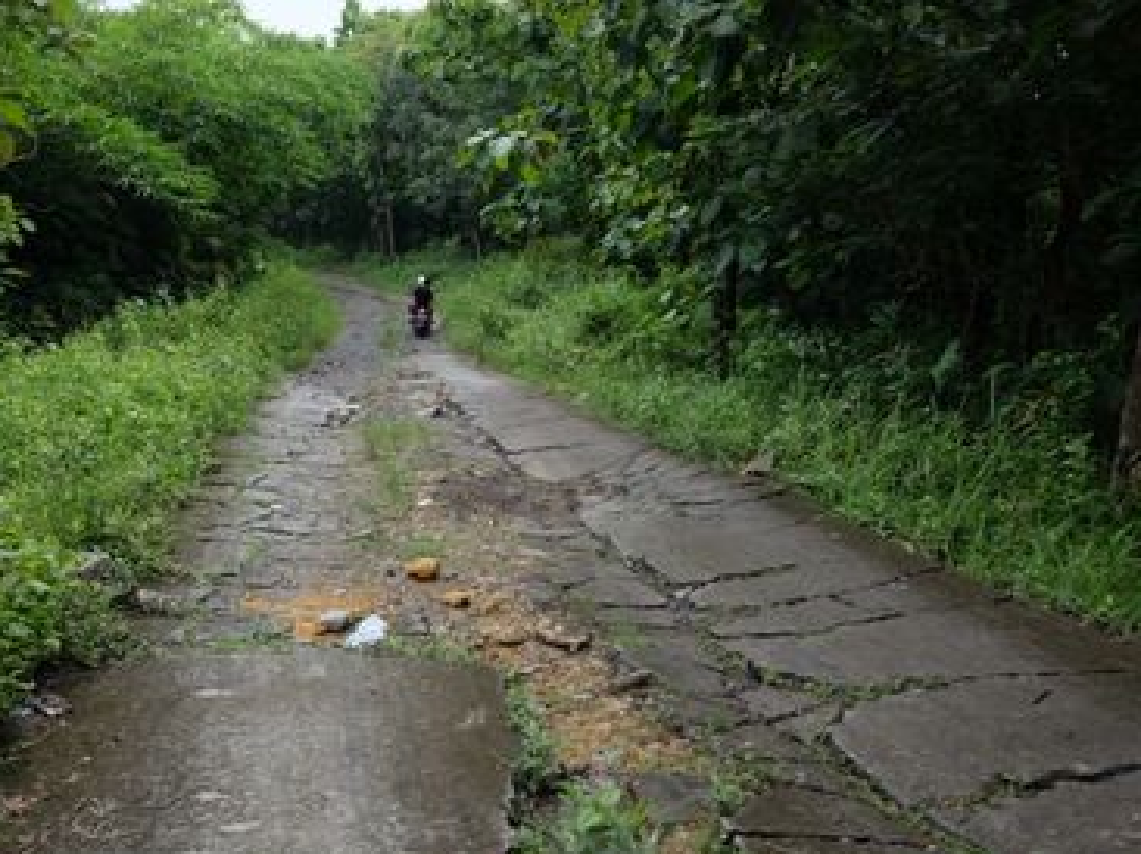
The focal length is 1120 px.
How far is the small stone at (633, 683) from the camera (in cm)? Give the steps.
Edge pixels: (607, 688), (653, 676)
Physical span ≈ 17.3 cm
Span in the image = √((653 - 607)² + (688 - 676)²) = 48 px
Distance = focal length · physical span / span in the image = 1120 · 17.3 / 48 = 403.7 cm
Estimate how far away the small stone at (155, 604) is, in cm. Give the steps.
Edge pixels: (131, 598), (185, 607)
Physical span ≈ 22.8 cm
Span in the image = √((185 - 131)² + (607 - 598)²) = 55 px
Distance = focal length · physical span / span in the image = 1120 · 22.8 / 55 = 464.3 cm
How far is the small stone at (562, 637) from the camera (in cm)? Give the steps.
Edge pixels: (535, 629), (589, 646)
Physical span ≈ 23.0 cm
Span in the image = √((589 - 535)² + (646 - 629)²) = 57 px
Distance = focal length · physical span / span in the image = 1120 · 23.0 / 57 = 451.9 cm
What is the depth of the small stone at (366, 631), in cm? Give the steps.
Edge pixels: (345, 647), (385, 620)
Physical span ≈ 19.4 cm
Span in the image = √((385 - 345)² + (647 - 620)²) = 48 px
Distance = focal length · physical span / span in the image = 1120 · 19.4 / 48 = 452.7 cm
